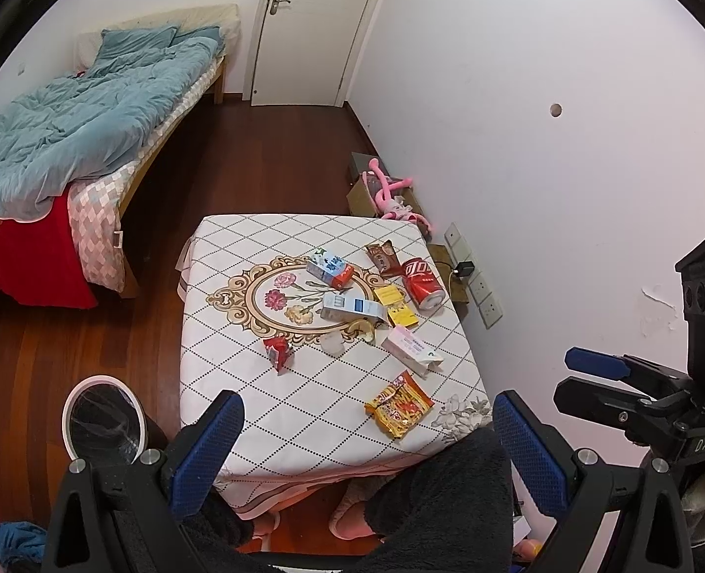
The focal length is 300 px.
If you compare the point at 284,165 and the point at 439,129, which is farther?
the point at 284,165

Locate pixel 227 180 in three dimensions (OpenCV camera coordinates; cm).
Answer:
(-64.7, -55.0, 140.2)

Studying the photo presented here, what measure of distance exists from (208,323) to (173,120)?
0.950 m

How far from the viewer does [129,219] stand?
109.5cm

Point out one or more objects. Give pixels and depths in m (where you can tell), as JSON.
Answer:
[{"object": "pink toy", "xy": [386, 197], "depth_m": 1.325}, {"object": "door", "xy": [311, 34]}, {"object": "small table", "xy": [247, 364], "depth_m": 0.465}, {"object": "red soda can", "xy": [422, 282], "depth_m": 0.609}, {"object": "bed", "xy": [84, 133]}, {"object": "small red wrapper", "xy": [279, 352], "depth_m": 0.455}]

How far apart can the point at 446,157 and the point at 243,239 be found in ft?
3.031

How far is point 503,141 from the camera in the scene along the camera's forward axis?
2.740 feet

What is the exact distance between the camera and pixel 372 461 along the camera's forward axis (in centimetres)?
42.4

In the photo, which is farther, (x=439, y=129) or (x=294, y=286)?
(x=439, y=129)

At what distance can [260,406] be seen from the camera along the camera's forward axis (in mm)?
429

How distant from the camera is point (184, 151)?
4.907 feet

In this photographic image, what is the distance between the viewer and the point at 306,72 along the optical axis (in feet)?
6.686

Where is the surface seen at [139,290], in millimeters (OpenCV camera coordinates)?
(-785, 4, 912)

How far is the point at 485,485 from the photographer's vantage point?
0.352m

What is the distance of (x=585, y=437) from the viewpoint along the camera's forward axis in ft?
1.851

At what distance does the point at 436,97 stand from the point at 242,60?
1.738 meters

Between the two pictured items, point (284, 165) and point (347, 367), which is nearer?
point (347, 367)

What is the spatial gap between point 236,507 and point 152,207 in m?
1.324
